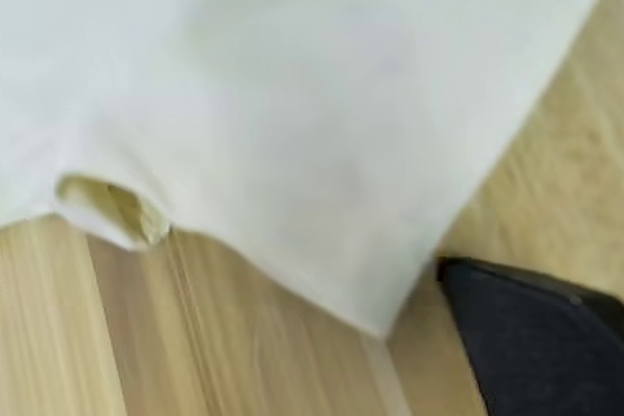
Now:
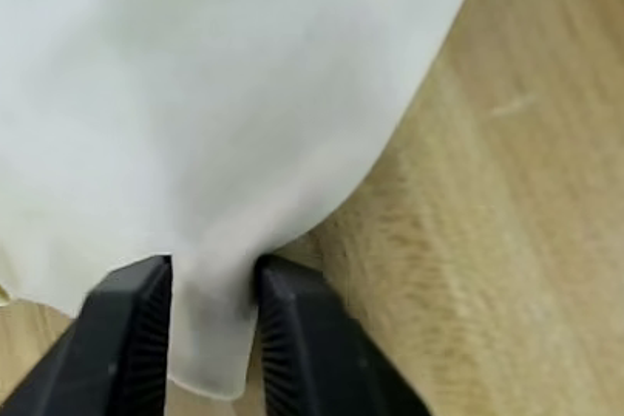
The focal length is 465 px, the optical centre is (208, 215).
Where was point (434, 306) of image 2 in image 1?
[614, 220]
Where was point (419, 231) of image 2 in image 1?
[596, 145]
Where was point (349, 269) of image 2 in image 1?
[515, 190]
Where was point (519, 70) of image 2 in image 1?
out of view
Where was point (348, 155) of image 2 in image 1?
[517, 73]
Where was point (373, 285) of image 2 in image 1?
[542, 204]
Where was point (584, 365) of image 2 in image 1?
out of view
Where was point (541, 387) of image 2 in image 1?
out of view
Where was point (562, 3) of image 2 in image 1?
out of view
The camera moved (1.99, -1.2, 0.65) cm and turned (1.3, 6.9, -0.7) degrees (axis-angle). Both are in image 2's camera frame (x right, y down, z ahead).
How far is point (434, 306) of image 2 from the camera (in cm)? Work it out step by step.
Same point in image 1: (614, 220)
Lens distortion: small
Corrected for the turn = (614, 220) rotated by (-1.3, -6.9, 0.7) degrees = (524, 234)
Parallax in x = 524 - 434 = 90 px
Pixels from centre = 524 - 208 = 316 px
Depth = (focal length * move right - pixels from centre * move ahead) / parallax = (465 * 1.99 - 316 * 0.65) / 90 = (925.35 - 205.4) / 90 = 719.95 / 90 = 8.0 cm
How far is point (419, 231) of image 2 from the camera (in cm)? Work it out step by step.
Same point in image 1: (596, 145)
Lens distortion: small
Corrected for the turn = (596, 145) rotated by (-1.3, -6.9, 0.7) degrees = (509, 165)
Parallax in x = 509 - 419 = 90 px
Pixels from centre = 509 - 208 = 301 px
Depth = (focal length * move right - pixels from centre * move ahead) / parallax = (465 * 1.99 - 301 * 0.65) / 90 = (925.35 - 195.65) / 90 = 729.7 / 90 = 8.1 cm
